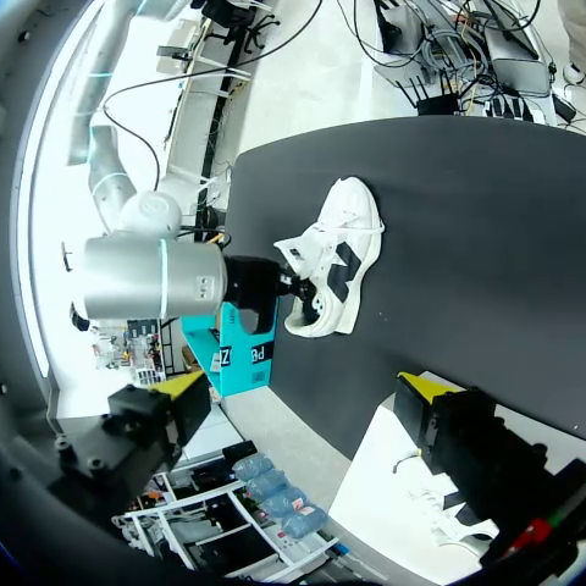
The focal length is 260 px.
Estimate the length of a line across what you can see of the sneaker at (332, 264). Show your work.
Real span ≈ 24.5 cm
Endpoints: (325, 200), (341, 332)
Span in pixels = sqrt((341 - 325)^2 + (332 - 200)^2) = 133 px
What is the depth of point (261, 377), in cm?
70.0
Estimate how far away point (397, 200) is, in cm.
38.3
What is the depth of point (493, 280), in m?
0.274
